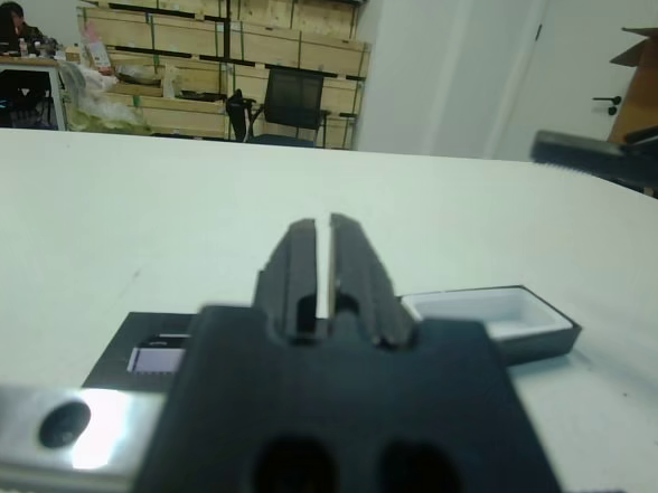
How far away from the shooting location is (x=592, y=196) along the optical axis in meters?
0.617

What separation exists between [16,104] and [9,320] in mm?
3308

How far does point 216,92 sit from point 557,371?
259.2 cm

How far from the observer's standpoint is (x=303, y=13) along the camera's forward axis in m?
2.269

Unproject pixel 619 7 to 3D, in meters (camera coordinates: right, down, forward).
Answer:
(1.537, -1.269, 1.720)

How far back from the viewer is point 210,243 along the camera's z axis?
0.888 feet

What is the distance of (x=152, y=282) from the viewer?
0.702 ft

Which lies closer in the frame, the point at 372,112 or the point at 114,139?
the point at 114,139

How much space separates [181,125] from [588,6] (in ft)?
8.294

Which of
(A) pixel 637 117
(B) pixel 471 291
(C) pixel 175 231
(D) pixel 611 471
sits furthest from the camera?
(A) pixel 637 117

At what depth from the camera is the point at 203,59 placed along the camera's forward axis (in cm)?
221.9

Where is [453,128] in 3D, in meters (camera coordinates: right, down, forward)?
(0.925, -0.881, 2.490)

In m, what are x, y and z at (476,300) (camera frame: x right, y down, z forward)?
(0.093, 0.034, 0.211)

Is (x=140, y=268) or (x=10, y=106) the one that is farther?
(x=10, y=106)

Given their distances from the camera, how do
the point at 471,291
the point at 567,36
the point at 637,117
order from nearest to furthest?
the point at 471,291 < the point at 637,117 < the point at 567,36

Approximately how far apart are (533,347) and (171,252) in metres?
0.251

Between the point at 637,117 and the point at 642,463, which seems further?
the point at 637,117

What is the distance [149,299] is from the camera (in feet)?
0.653

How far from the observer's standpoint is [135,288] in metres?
0.205

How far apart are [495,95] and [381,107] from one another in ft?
2.753

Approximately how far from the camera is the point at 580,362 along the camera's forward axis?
0.203 meters

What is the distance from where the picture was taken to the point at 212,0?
6.889 ft

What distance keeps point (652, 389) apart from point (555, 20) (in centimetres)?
273.9
